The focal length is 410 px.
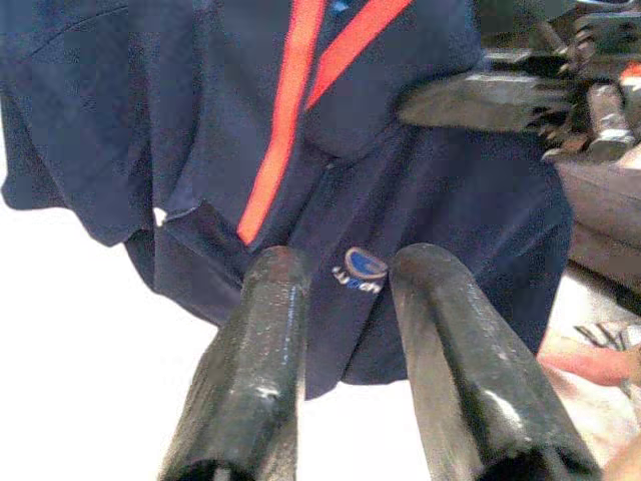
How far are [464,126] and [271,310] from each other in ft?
0.530

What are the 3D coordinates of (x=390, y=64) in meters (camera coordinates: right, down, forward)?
(0.030, -0.082, 0.190)

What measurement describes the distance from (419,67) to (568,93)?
0.068 metres

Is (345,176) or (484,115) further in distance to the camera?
(345,176)

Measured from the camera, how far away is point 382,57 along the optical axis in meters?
0.188

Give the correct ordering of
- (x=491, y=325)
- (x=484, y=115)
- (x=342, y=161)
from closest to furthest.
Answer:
(x=491, y=325) < (x=484, y=115) < (x=342, y=161)

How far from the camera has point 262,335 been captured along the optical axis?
0.202ft

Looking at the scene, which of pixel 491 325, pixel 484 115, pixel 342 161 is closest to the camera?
pixel 491 325

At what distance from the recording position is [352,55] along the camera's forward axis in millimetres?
188

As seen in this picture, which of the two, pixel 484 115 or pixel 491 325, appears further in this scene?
pixel 484 115

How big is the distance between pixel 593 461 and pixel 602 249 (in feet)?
3.513

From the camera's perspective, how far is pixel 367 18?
183 mm

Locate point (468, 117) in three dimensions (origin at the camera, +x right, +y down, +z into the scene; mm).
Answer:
(66, -57, 190)

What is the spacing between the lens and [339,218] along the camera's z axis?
255mm

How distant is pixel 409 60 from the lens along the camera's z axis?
0.616 feet

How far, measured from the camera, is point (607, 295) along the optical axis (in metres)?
1.035

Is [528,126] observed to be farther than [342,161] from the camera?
No

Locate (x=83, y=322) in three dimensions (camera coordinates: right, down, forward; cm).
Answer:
(-51.7, 17.7, 85.1)

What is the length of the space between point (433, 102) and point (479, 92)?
0.020 meters

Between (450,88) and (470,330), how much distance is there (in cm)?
15.1

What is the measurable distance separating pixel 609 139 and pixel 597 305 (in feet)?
3.364

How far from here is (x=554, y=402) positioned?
0.199ft

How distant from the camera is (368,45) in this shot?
0.186 meters
